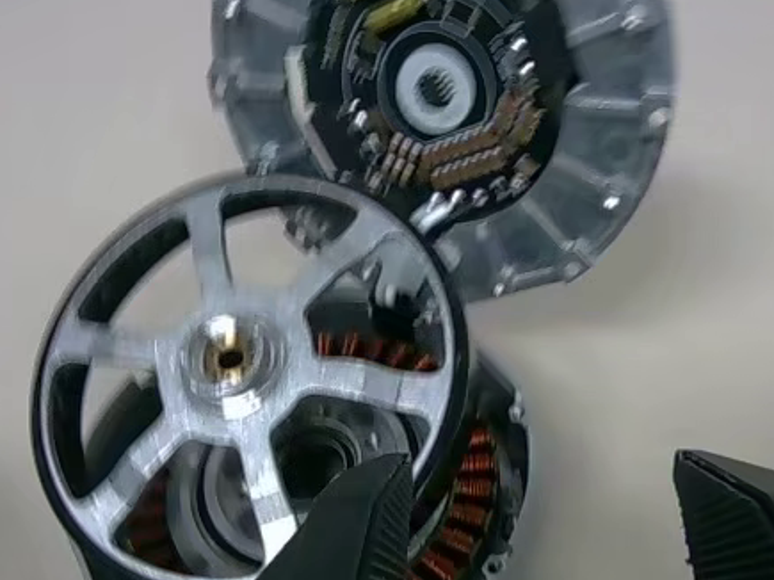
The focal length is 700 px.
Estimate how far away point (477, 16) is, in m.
0.128
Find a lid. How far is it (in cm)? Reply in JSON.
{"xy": [497, 102], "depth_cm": 13.6}
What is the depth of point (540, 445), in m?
0.166
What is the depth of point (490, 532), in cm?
13.2
